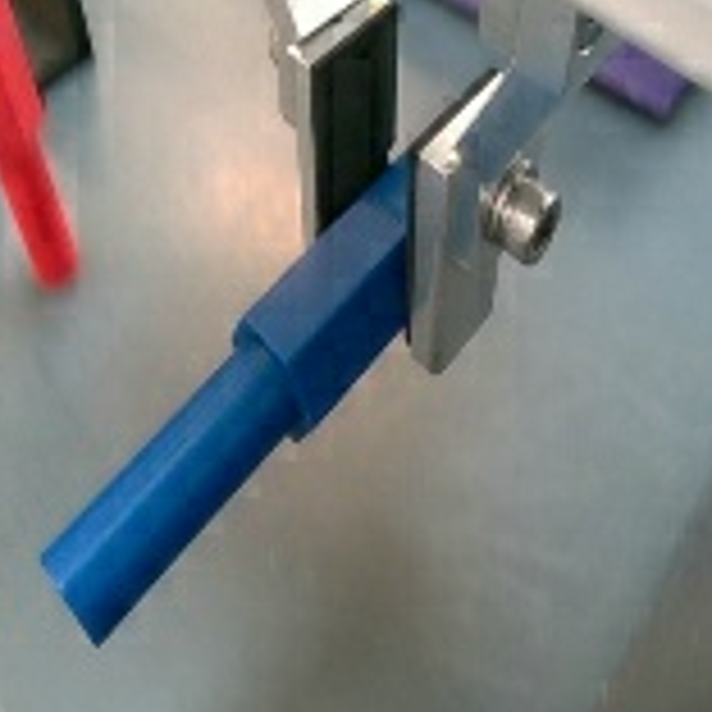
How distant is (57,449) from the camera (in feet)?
0.708

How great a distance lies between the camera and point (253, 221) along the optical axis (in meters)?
0.263

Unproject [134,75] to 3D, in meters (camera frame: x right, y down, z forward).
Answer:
(-0.094, -0.089, 0.307)

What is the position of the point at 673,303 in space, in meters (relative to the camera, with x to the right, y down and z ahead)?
(0.108, -0.013, 0.242)

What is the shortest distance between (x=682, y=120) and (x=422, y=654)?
202 mm

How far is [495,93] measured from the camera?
0.117 metres

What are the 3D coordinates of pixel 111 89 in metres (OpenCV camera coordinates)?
(-0.102, -0.083, 0.303)

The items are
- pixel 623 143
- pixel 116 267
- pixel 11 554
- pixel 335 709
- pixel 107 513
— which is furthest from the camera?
pixel 623 143

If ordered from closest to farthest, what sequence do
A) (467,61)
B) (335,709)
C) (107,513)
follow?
(107,513) → (335,709) → (467,61)

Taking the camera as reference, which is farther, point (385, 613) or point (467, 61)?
point (467, 61)

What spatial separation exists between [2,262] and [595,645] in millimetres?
218

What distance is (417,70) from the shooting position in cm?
30.6

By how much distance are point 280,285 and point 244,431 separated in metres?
0.024

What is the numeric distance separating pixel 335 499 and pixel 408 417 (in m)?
0.031

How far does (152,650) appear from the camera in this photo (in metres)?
0.185

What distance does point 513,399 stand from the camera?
224 mm

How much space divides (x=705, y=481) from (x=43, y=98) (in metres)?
0.274

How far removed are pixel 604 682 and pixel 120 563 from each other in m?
0.126

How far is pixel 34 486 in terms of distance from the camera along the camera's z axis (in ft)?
0.689

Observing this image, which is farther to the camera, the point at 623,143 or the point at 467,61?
the point at 467,61

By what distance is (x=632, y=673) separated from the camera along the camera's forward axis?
0.168 meters

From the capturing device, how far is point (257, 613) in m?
0.189

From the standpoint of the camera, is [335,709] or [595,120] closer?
[335,709]
